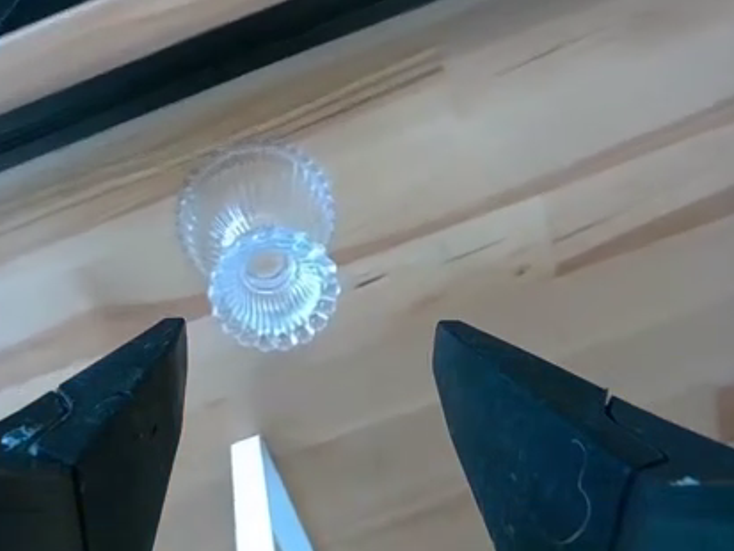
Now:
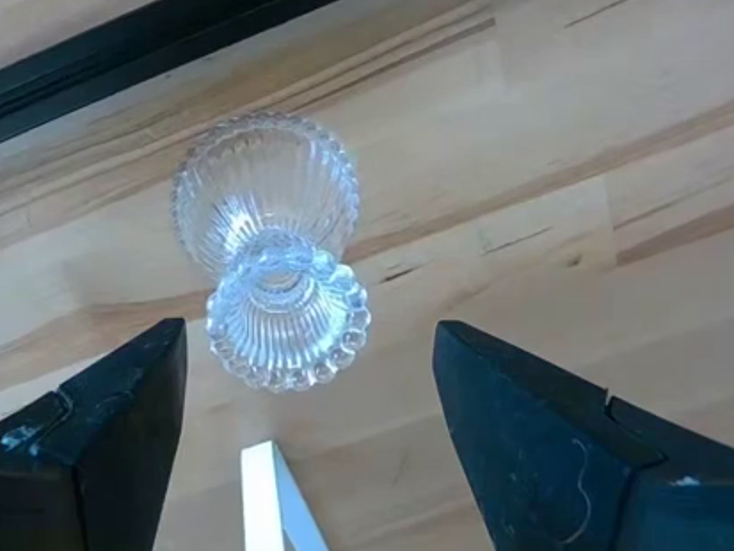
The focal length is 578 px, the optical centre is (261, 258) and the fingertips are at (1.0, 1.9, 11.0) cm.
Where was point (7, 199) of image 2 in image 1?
[34, 210]
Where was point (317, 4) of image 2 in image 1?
[297, 50]
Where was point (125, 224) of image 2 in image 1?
[135, 234]
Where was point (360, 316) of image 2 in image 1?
[332, 287]
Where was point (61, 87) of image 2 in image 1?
[88, 114]
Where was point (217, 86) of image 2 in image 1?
[217, 116]
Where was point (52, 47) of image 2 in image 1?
[86, 80]
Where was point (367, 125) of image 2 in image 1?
[340, 152]
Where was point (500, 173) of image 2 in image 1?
[453, 193]
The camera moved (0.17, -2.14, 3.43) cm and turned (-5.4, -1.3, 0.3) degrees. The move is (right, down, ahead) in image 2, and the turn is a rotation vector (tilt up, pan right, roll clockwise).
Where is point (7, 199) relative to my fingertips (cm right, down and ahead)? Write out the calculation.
Match in image 1: (34, 210)
Lens distortion: small
Corrected for the turn = (34, 210) rotated by (5.4, 1.3, -0.3) degrees = (46, 156)
Disparity in y = 156 - 199 = -43 px
Pixels from centre = 156 - 258 = -102 px
Depth = (focal length * move down - pixels from centre * move ahead) / disparity = (578 * (-2.14) - (-102) * 3.43) / (-43) = (-1236.92 - (-349.86)) / (-43) = -887.06 / (-43) = 20.6 cm
Right of the camera = (x - centre x) * depth / focal length = (7 - 261) * 20.6 / 578 = -9.1 cm
Down from the camera = (y - centre y) * depth / focal length = (199 - 258) * 20.6 / 578 = -2.1 cm
Offset = (right, down, depth) - fingertips = (-9.1, -2.1, 20.6) - (1.0, 1.9, 11.0) = (-10.1, -4.0, 9.6) cm
Is that point where the fingertips would close? no
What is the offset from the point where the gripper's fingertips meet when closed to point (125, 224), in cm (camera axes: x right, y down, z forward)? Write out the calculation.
Match in image 1: (135, 234)
Lens distortion: small
Corrected for the turn = (135, 234) rotated by (5.4, 1.3, -0.3) degrees = (147, 180)
Disparity in y = 180 - 224 = -44 px
Pixels from centre = 180 - 258 = -78 px
Depth = (focal length * move down - pixels from centre * move ahead) / disparity = (578 * (-2.14) - (-78) * 3.43) / (-44) = (-1236.92 - (-267.54)) / (-44) = -969.38 / (-44) = 22.0 cm
Right of the camera = (x - centre x) * depth / focal length = (125 - 261) * 22.0 / 578 = -5.2 cm
Down from the camera = (y - centre y) * depth / focal length = (224 - 258) * 22.0 / 578 = -1.3 cm
Offset = (right, down, depth) - fingertips = (-5.2, -1.3, 22.0) - (1.0, 1.9, 11.0) = (-6.2, -3.2, 11.0) cm
Is that point where the fingertips would close? no
